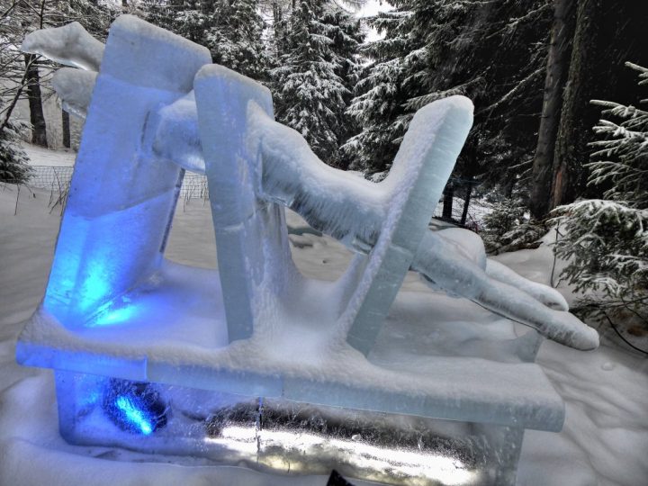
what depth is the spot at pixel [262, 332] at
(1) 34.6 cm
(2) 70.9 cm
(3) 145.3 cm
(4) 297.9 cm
(3) 145.3 cm
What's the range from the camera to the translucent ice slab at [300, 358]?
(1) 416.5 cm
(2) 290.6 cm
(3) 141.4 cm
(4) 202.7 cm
(3) 141.4 cm
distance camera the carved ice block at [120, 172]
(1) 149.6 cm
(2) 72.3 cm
(1) 149.6 cm
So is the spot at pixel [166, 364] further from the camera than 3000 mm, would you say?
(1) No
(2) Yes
(1) No
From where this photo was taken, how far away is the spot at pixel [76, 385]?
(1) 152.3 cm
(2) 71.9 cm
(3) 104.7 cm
(1) 152.3 cm
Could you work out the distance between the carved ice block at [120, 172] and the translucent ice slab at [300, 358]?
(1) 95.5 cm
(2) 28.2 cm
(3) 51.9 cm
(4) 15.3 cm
(1) 95.5 cm
